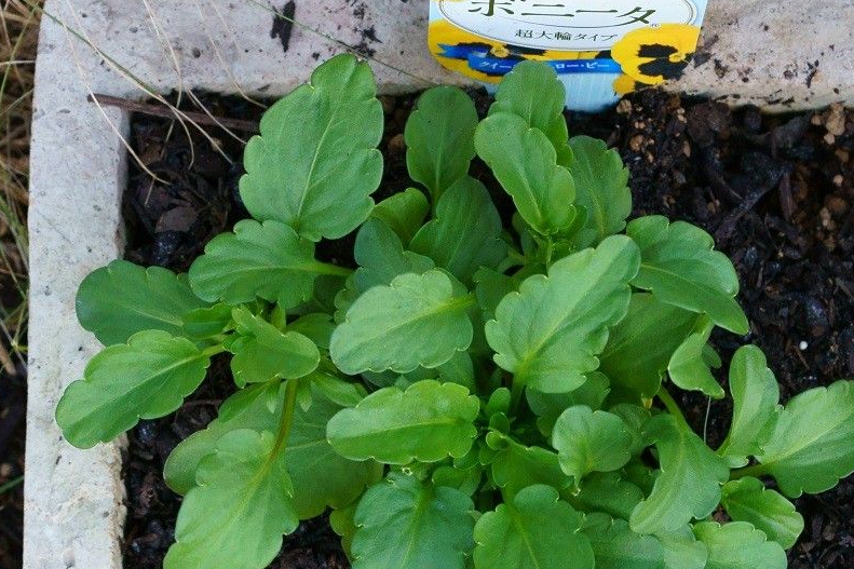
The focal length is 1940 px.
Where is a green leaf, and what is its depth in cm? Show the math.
Position in the image: (299, 452)
Endpoints: (189, 435), (381, 470)
Apparent size = sqrt((381 - 189)**2 + (470 - 435)**2) = 195 px
Real size ~ 4.7 cm
Distance from the camera = focal length * real size / apparent size = 1940 * 4.7 / 195 = 46.8 cm
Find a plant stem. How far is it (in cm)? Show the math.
Position in the image: (285, 418)
Endpoints: (273, 459), (295, 378)
Apparent size = sqrt((295 - 273)**2 + (459 - 378)**2) = 84 px
Real size ~ 2.0 cm
Distance from the camera = focal length * real size / apparent size = 1940 * 2.0 / 84 = 46.2 cm
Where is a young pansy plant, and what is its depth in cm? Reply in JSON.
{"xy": [472, 411], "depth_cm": 44.6}
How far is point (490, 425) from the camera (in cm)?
45.5
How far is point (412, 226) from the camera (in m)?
0.476
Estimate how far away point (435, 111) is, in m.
0.472
